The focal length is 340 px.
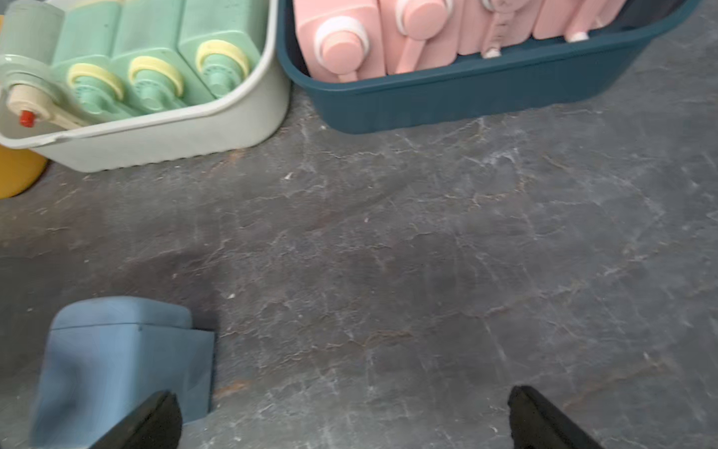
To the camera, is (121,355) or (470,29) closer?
(121,355)

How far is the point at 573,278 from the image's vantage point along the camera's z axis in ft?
0.685

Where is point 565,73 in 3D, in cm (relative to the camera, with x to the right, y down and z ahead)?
(12.2, -8.4, 20.8)

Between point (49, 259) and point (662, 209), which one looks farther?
point (49, 259)

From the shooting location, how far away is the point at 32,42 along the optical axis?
0.793 feet

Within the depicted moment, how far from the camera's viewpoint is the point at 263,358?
0.719 feet

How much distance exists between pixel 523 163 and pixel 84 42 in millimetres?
330

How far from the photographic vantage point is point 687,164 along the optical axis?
0.222 metres

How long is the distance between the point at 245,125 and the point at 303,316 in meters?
0.137

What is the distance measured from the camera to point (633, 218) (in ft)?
0.708

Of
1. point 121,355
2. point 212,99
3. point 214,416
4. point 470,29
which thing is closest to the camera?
point 121,355

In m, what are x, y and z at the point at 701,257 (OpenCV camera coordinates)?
(0.195, 0.018, 0.203)

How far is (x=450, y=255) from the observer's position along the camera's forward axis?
0.225m

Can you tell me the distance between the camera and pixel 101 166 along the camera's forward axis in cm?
27.8

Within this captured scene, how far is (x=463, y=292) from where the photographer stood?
21.5 cm

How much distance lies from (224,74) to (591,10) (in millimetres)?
245

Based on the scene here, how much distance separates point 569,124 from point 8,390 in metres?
0.453

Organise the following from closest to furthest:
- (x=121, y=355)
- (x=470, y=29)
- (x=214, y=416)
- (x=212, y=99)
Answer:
(x=121, y=355) < (x=214, y=416) < (x=470, y=29) < (x=212, y=99)

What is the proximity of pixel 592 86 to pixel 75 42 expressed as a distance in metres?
0.367

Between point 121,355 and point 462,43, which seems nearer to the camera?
point 121,355

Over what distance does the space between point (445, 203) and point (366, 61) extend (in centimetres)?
10.8

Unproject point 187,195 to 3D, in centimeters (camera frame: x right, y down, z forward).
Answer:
(-14.5, -2.3, 27.4)

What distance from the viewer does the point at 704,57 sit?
244mm
